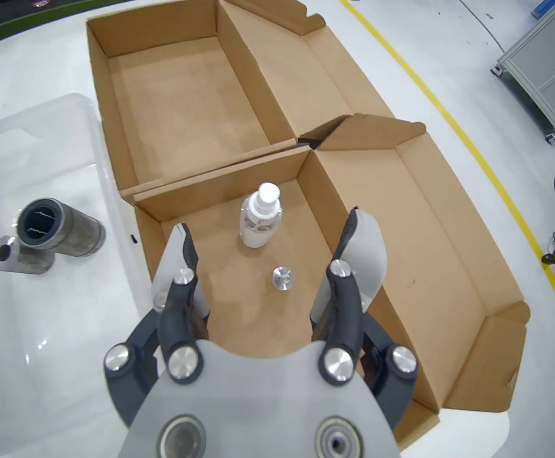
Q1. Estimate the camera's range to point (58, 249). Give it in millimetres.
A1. 208 mm

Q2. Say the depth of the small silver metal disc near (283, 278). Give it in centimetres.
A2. 27 cm

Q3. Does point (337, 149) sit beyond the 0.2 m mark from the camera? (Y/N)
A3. Y

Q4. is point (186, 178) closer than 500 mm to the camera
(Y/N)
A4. Y

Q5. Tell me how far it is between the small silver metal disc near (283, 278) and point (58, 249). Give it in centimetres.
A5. 25 cm

